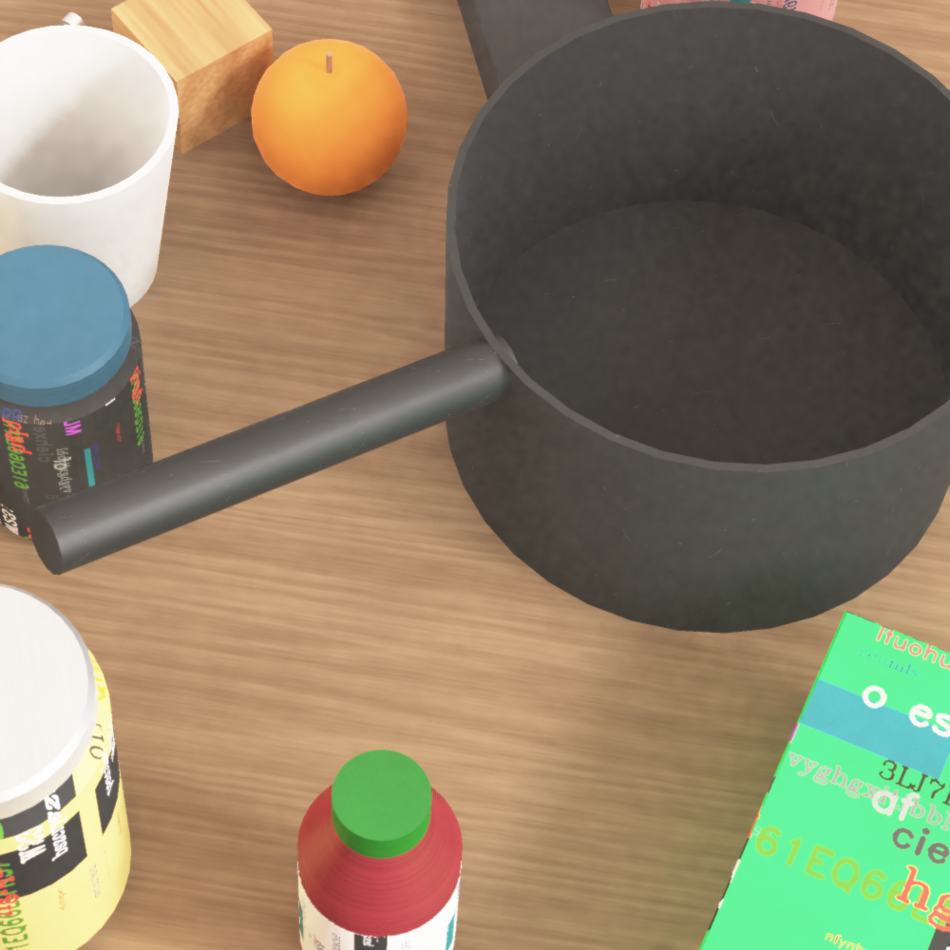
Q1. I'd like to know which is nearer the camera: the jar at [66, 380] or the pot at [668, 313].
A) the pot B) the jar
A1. B

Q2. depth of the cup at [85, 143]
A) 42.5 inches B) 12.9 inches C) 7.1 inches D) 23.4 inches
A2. A

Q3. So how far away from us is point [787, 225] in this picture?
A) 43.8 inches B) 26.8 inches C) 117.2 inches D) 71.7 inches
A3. A

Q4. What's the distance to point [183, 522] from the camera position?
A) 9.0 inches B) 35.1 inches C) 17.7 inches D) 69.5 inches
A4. B

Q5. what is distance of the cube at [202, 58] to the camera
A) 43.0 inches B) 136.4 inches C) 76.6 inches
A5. A

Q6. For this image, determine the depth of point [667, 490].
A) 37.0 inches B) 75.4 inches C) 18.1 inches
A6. A

